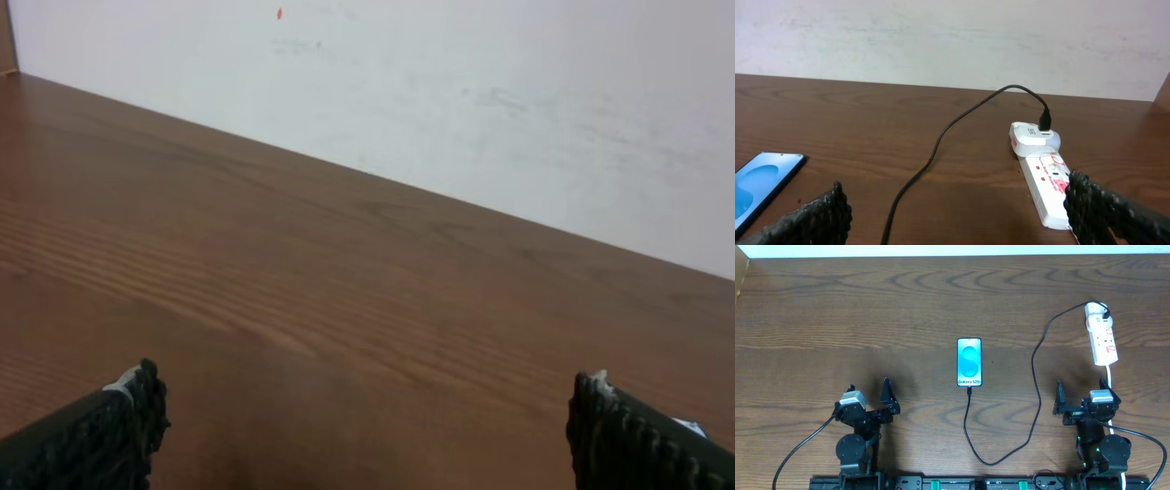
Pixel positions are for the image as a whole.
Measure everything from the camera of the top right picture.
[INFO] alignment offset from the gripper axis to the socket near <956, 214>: 0.6 centimetres to the right / 15.0 centimetres down
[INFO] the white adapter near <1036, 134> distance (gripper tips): 27.2 centimetres
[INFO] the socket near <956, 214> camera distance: 27.6 centimetres
